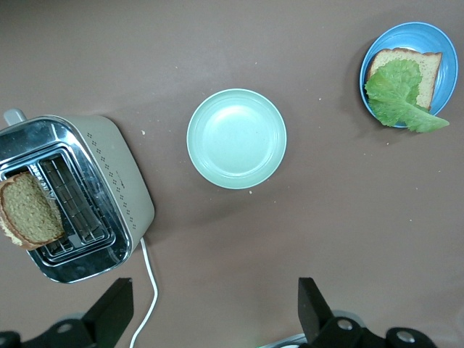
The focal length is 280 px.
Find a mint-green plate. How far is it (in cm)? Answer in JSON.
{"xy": [236, 138], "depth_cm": 57.6}
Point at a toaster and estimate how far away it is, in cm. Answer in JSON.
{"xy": [119, 185], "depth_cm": 45.0}
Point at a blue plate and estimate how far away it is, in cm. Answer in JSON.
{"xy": [450, 85], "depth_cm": 55.7}
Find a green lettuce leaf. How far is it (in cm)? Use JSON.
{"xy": [395, 98], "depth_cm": 53.4}
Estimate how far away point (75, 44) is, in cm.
52.7
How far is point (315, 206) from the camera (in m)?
0.623
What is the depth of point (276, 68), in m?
0.556
